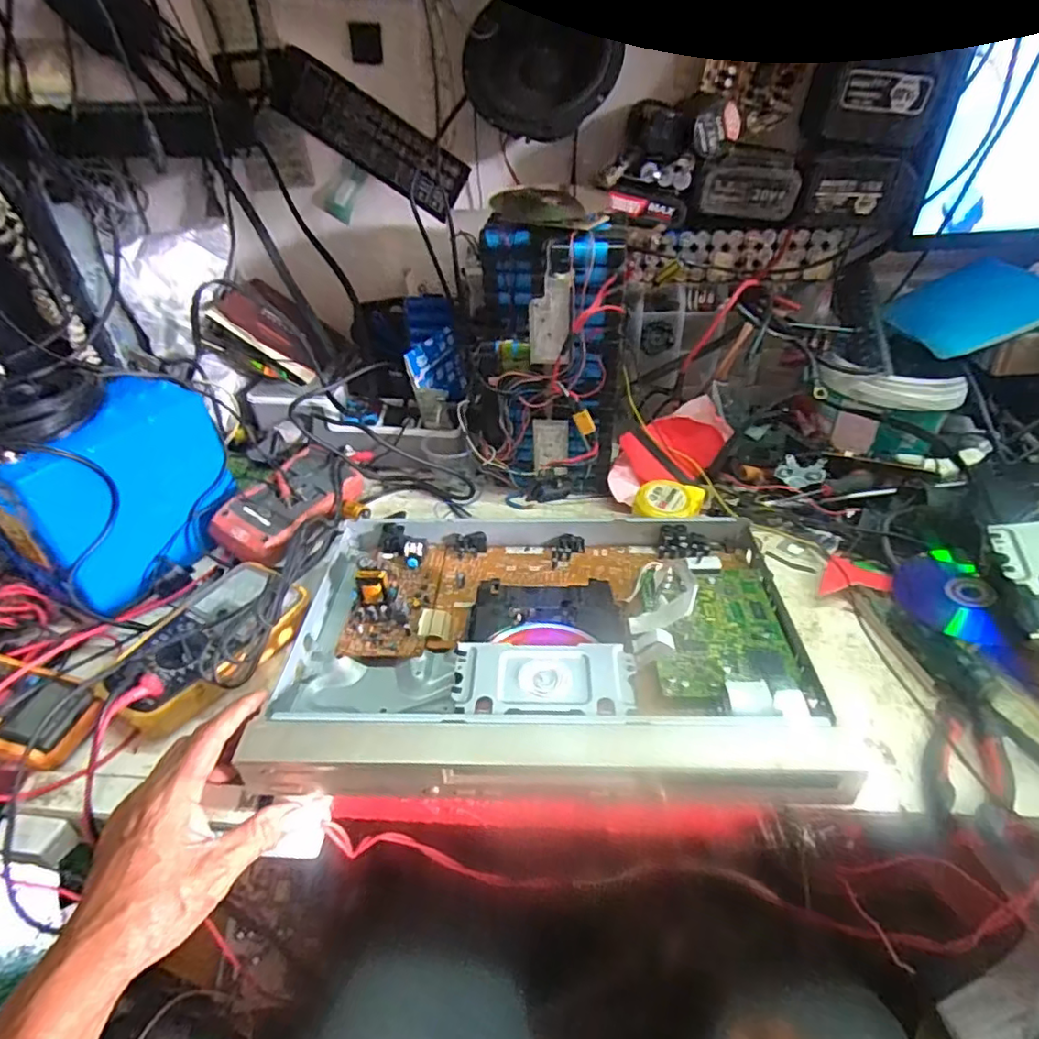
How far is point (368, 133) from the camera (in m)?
0.680
